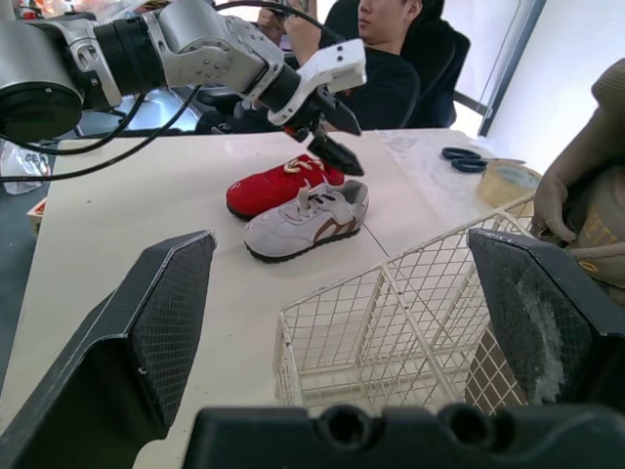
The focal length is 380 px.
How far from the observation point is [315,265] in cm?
45.6

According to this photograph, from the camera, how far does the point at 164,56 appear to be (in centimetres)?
30.2

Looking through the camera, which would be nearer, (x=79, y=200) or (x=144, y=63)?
(x=144, y=63)

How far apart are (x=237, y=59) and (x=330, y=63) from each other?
3.47 inches

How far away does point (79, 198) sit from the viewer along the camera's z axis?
0.488 m

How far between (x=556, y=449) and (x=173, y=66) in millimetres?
345

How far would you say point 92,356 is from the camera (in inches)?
2.23

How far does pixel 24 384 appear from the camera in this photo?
0.988ft

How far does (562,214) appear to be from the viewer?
0.198 metres

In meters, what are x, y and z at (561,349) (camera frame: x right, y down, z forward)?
(0.042, 0.019, 0.065)

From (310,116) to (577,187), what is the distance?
0.881 feet

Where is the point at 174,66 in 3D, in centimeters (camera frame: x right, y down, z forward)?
(-11.5, -13.9, 31.1)

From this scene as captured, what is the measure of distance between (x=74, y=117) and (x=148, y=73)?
0.219ft

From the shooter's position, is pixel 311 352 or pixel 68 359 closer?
pixel 68 359

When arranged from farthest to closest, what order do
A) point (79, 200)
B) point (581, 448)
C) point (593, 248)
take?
point (79, 200) > point (593, 248) > point (581, 448)

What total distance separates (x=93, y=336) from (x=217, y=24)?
12.82 inches

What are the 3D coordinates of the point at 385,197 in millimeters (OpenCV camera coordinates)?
(111, -60, 601)

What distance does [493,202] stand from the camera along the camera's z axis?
601 mm

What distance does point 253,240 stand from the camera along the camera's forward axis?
42.7cm

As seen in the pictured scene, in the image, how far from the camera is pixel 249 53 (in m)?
0.342

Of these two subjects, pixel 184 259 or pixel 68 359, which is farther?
pixel 184 259

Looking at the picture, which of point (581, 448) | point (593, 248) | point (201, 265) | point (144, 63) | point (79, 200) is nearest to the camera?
point (581, 448)
